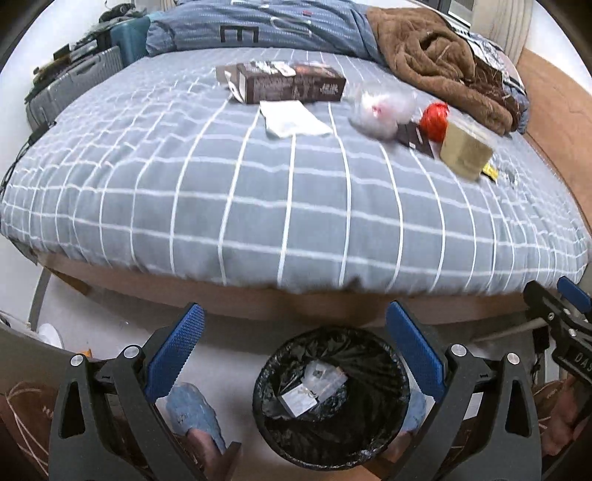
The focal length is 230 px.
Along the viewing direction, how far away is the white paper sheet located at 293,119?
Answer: The camera is separated from the white paper sheet located at 293,119 by 24.6 centimeters.
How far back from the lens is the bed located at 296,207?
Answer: From the viewpoint of this photo, the bed located at 296,207 is 17.6 centimeters away.
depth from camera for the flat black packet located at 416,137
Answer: The z-distance from the camera to the flat black packet located at 416,137 is 26.3 centimeters.
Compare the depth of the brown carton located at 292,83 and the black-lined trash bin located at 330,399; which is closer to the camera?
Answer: Of the two, the brown carton located at 292,83 and the black-lined trash bin located at 330,399, the one nearest the camera is the brown carton.
